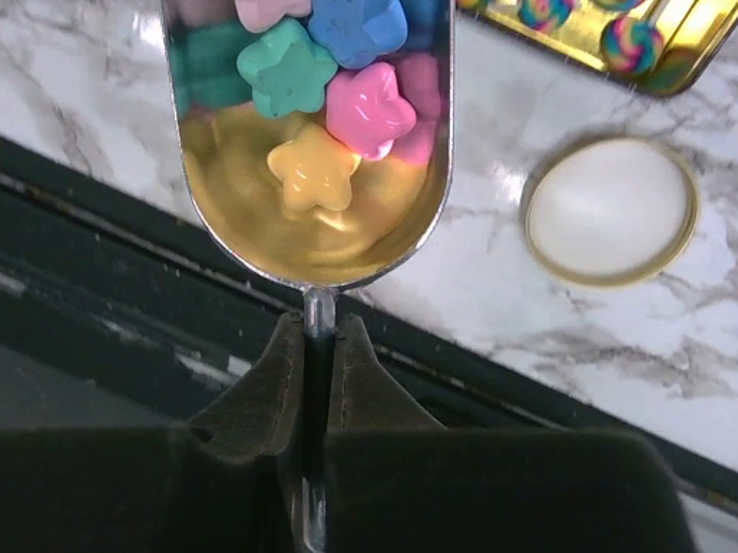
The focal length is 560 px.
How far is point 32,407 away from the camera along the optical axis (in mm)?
433

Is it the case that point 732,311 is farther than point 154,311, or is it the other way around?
point 154,311

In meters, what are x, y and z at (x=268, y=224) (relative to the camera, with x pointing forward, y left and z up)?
(0.122, 0.022, 0.011)

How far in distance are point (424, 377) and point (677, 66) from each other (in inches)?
9.02

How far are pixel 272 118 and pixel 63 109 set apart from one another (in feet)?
0.854

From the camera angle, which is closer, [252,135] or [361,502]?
[361,502]

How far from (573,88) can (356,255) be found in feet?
0.676

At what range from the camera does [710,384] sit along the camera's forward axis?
1.146 feet

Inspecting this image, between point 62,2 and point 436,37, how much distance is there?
268mm

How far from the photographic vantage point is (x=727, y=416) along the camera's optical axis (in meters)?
0.359

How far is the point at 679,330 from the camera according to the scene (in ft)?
1.096

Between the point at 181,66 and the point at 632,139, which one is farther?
the point at 632,139

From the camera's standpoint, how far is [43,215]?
35.1 cm

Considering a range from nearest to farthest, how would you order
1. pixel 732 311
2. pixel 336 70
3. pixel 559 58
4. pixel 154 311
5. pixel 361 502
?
1. pixel 361 502
2. pixel 336 70
3. pixel 559 58
4. pixel 732 311
5. pixel 154 311

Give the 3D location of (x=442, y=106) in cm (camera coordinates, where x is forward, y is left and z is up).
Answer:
(11.4, -1.5, 3.5)

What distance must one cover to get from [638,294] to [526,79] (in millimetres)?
141

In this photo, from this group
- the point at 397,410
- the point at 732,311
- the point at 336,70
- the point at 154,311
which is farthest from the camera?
the point at 154,311

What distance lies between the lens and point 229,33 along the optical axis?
111 millimetres

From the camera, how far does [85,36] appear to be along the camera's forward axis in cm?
29.2

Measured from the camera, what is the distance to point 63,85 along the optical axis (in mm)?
307

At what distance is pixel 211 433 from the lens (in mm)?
75

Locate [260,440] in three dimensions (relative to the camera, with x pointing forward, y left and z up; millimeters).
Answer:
(72, 14, -21)

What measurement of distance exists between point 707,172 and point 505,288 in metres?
0.120
